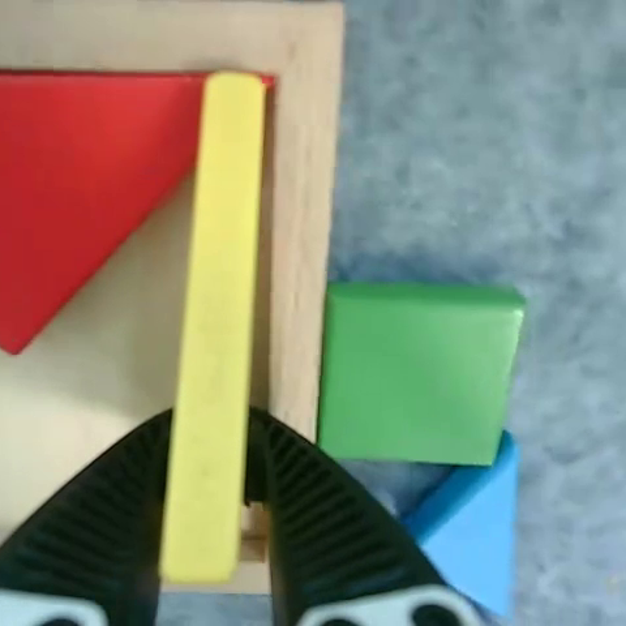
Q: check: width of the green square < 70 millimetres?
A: yes
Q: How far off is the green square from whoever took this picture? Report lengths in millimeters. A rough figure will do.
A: 106
